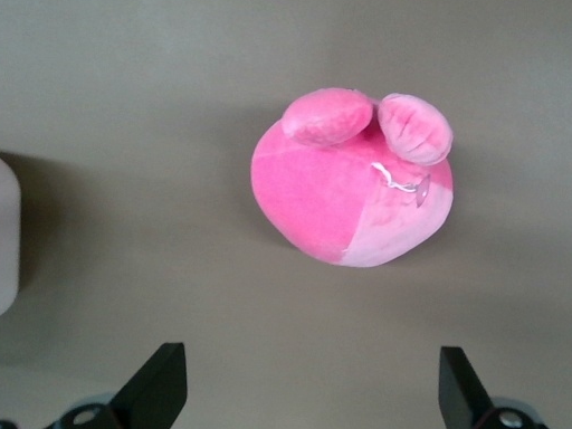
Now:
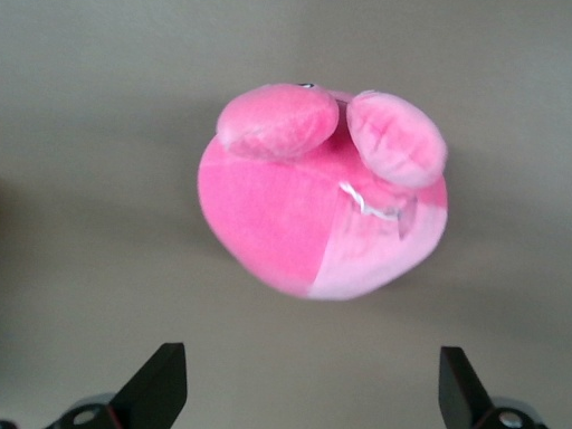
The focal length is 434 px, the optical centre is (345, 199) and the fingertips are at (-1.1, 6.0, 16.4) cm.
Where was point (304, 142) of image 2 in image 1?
[349, 130]
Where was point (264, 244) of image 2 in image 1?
[310, 214]
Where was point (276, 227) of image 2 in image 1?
[321, 200]
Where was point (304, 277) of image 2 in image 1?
[341, 241]
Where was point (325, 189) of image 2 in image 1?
[360, 168]
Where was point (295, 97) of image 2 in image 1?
[344, 97]
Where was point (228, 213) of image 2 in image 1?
[280, 192]
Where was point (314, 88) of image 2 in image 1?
[355, 91]
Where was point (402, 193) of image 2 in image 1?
[419, 173]
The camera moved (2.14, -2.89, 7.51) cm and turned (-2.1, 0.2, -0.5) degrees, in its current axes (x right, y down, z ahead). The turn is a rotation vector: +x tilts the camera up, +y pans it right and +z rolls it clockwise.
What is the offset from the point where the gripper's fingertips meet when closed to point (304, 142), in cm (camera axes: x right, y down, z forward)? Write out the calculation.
Match in image 1: (349, 130)
Lens distortion: small
Corrected for the turn = (349, 130) rotated by (2.1, -0.2, 0.5) degrees = (348, 114)
Shift in x = 348 - 304 = 44 px
Pixels from centre = 348 - 345 = 3 px
Depth = (focal length * move right - pixels from centre * move ahead) / shift = (434 * 2.14 - 3 * 7.51) / 44 = (928.76 - 22.53) / 44 = 906.23 / 44 = 20.6 cm
Right of the camera = (x - centre x) * depth / focal length = (304 - 345) * 20.6 / 434 = -1.9 cm
Down from the camera = (y - centre y) * depth / focal length = (142 - 199) * 20.6 / 434 = -2.7 cm
From the fingertips = (right, down, depth) - fingertips = (-1.9, -2.7, 20.6) - (-1.1, 6.0, 16.4) = (-0.8, -8.7, 4.2) cm
Is that point where the fingertips would close? no
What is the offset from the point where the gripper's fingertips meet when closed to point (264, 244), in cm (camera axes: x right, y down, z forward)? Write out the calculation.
Match in image 1: (310, 214)
Lens distortion: small
Corrected for the turn = (310, 214) rotated by (2.1, -0.2, 0.5) degrees = (308, 198)
Shift in y = 198 - 244 = -46 px
Pixels from centre = 198 - 199 = -1 px
Depth = (focal length * move down - pixels from centre * move ahead) / shift = (434 * (-2.89) - (-1) * 7.51) / (-46) = (-1254.26 - (-7.51)) / (-46) = -1246.75 / (-46) = 27.1 cm
Right of the camera = (x - centre x) * depth / focal length = (264 - 345) * 27.1 / 434 = -5.1 cm
Down from the camera = (y - centre y) * depth / focal length = (244 - 199) * 27.1 / 434 = 2.8 cm
From the fingertips = (right, down, depth) - fingertips = (-5.1, 2.8, 27.1) - (-1.1, 6.0, 16.4) = (-4.0, -3.2, 10.7) cm
Is that point where the fingertips would close? no
